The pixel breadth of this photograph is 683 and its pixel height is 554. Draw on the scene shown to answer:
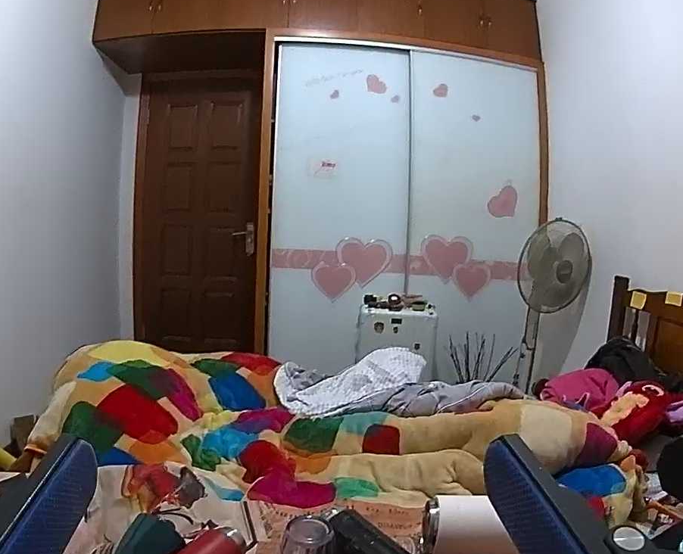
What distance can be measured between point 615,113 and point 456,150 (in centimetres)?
91.4

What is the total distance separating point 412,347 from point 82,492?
209.0cm

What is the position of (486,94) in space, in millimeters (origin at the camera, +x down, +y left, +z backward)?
(-1025, -831, -2403)

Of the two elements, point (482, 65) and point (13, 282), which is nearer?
point (13, 282)

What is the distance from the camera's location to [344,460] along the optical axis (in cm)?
92.1

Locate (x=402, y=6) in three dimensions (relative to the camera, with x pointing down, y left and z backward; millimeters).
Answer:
(-1528, -378, -2305)

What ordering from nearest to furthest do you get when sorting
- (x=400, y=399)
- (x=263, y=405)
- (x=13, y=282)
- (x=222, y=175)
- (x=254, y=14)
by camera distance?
1. (x=400, y=399)
2. (x=263, y=405)
3. (x=13, y=282)
4. (x=254, y=14)
5. (x=222, y=175)

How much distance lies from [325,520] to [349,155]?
83.37 inches

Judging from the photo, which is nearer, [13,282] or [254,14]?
[13,282]

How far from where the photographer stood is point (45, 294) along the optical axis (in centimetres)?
191.2

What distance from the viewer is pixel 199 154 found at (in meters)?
2.929

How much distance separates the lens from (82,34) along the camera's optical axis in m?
2.031

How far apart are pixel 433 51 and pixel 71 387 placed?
237.2 centimetres

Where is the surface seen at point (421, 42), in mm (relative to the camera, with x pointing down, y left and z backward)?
(-1295, -466, -2328)

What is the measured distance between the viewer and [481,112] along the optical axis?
2409 millimetres

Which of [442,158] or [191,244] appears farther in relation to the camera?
[191,244]

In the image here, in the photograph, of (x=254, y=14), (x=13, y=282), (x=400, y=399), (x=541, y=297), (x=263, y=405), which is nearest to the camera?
(x=400, y=399)

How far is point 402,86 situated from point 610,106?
110.6 cm

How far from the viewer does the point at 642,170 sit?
1.598 metres

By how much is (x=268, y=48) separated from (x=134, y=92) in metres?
1.188

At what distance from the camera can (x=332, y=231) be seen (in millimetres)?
2415

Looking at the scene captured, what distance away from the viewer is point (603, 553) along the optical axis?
0.067 metres

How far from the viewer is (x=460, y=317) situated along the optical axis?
247.4cm
